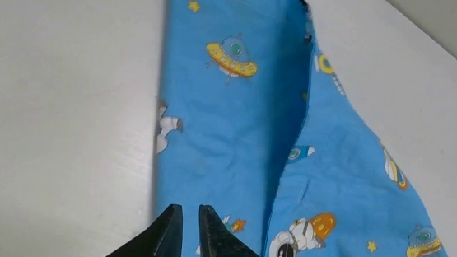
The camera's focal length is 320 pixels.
Which way should I jog the tool to line it up with the cloth at (263, 141), left or right?
Right.
Project the fingertip-to-cloth at (263, 141) vector onto the approach axis: how long is it?
14.4 cm.
